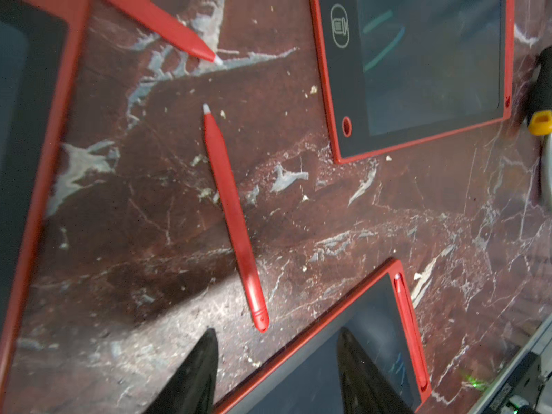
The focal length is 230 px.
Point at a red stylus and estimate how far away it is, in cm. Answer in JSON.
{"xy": [213, 138], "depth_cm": 11.1}
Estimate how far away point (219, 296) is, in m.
0.124
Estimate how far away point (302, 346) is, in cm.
14.6
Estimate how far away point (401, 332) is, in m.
0.190
